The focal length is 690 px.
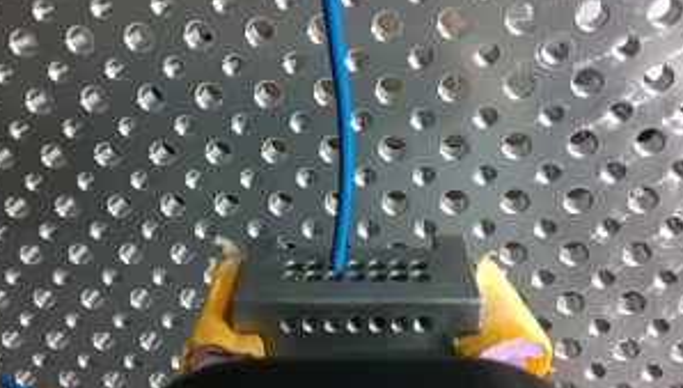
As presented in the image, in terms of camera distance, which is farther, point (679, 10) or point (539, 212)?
point (539, 212)

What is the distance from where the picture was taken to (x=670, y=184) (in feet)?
0.732

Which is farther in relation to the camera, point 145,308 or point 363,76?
point 145,308

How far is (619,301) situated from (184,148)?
0.162 metres

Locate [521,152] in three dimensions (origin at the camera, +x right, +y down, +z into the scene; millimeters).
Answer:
(59, -14, 227)

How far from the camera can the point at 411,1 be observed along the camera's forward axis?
0.681ft

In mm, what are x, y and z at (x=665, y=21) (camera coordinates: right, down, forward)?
(95, -50, 202)

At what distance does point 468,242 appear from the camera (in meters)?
0.241

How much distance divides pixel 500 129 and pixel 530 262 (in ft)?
0.167

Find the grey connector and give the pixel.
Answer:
(356, 299)

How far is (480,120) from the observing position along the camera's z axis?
223 millimetres

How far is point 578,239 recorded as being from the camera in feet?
0.771

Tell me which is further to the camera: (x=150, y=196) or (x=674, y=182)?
(x=150, y=196)

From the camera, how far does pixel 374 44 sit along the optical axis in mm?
215

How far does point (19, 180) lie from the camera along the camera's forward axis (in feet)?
0.827

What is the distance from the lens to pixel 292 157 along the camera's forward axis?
235 millimetres

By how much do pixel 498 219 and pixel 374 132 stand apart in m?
0.052

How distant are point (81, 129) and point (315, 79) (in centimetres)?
8.5
